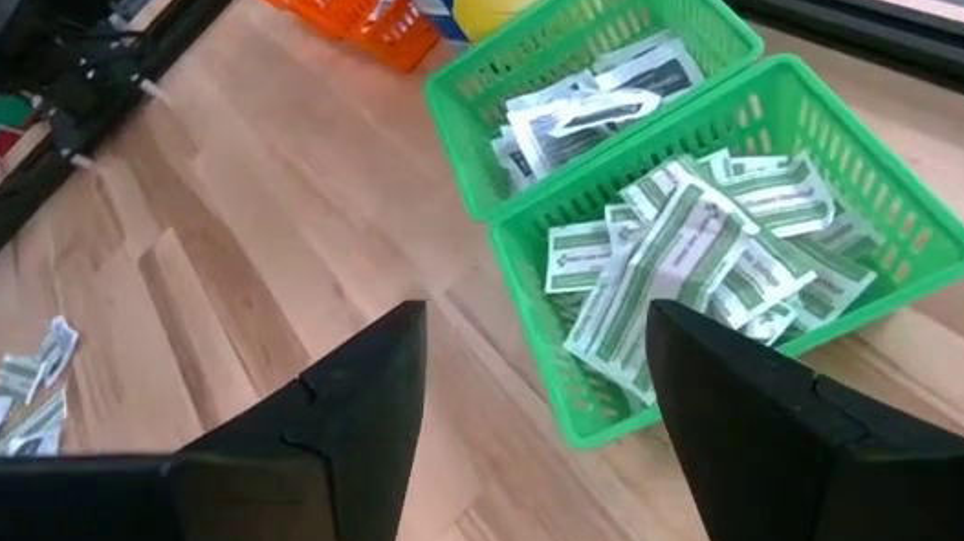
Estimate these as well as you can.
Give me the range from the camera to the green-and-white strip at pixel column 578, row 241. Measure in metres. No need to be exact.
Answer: 0.27
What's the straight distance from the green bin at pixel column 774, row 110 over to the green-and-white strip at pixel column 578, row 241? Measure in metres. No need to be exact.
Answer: 0.10
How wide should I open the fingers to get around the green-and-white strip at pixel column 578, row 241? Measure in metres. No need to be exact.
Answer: 0.03
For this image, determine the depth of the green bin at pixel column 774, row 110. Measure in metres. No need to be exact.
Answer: 0.26
